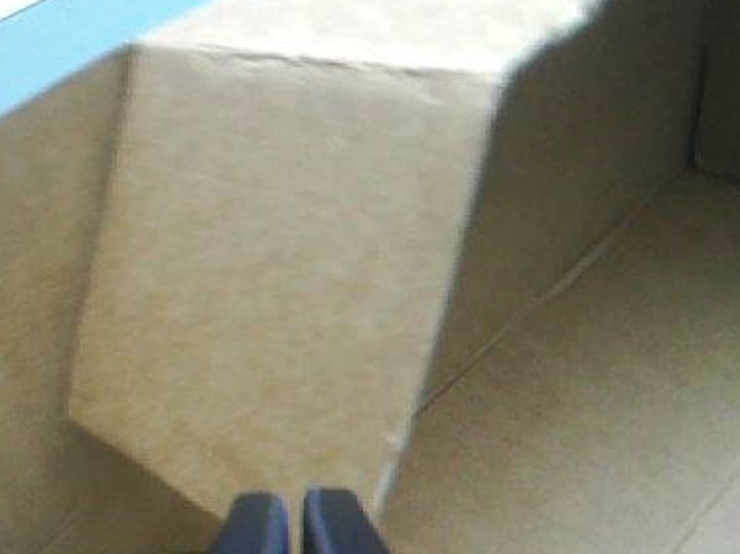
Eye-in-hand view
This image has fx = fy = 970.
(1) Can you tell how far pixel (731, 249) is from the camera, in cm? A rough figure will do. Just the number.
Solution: 43
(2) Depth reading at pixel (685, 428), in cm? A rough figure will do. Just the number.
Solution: 38
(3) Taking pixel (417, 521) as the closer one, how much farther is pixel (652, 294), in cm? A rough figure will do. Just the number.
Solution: 6
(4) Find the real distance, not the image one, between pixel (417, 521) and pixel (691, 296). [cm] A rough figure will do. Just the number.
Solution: 15
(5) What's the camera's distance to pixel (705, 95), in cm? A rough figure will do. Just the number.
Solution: 44
